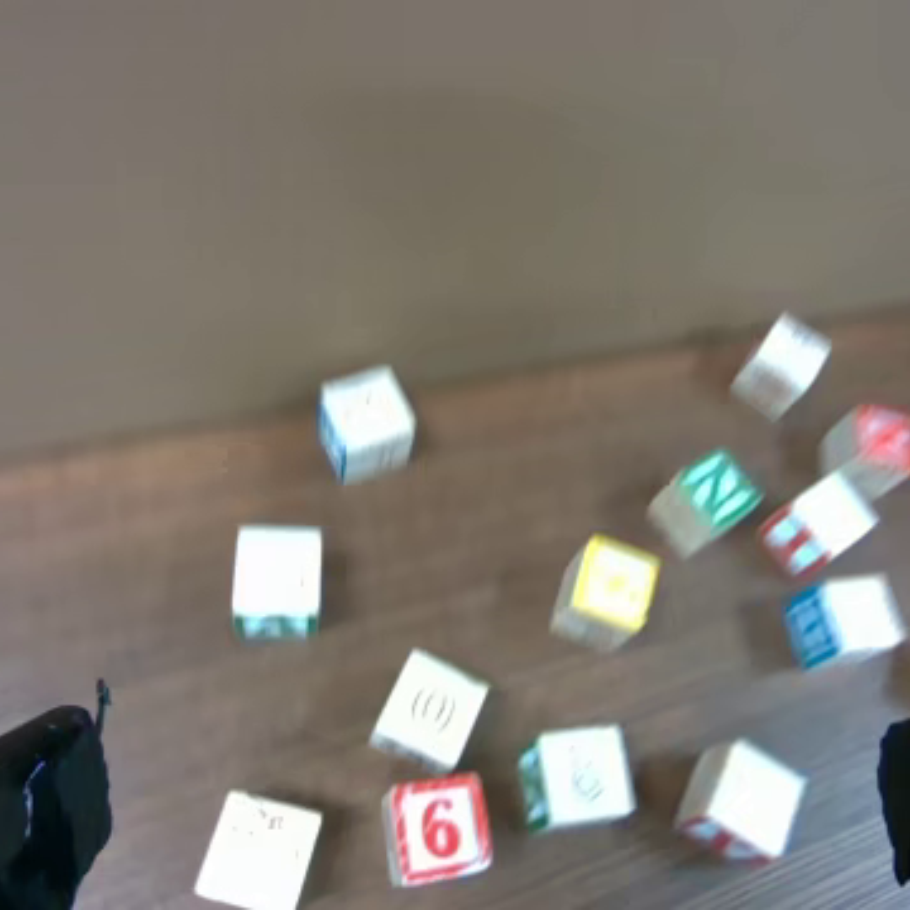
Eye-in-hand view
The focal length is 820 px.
**How close are the fingertips to the block at (259, 858), distance-wise? Tell me briefly.**
roughly 194 mm

**Which ways, and how much each, should the gripper shift so its fingertips land on the red-marked cube at (438, 830)? Answer in a sentence.**
Head 22 mm left, 151 mm down and 112 mm forward.

